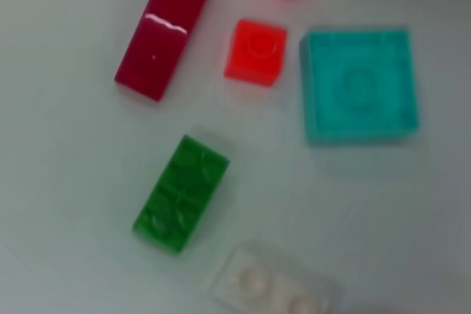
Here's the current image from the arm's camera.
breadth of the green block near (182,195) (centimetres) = 1.6
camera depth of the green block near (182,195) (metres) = 0.215
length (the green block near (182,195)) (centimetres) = 3.2
